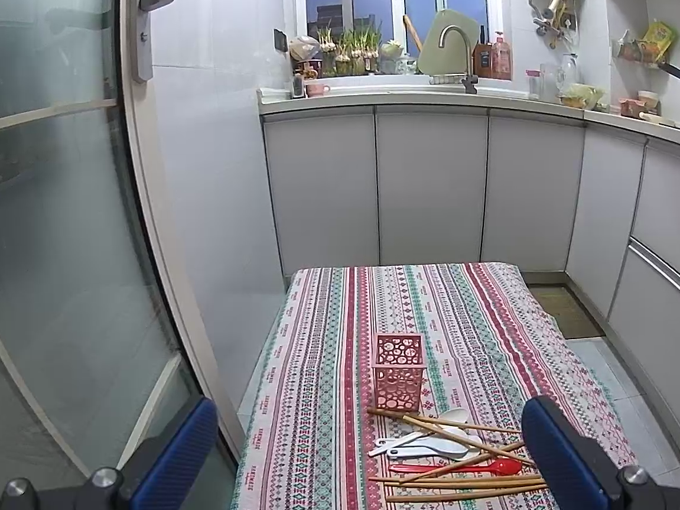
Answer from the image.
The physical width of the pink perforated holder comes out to 6.8cm.
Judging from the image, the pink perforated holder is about 11.0cm long.
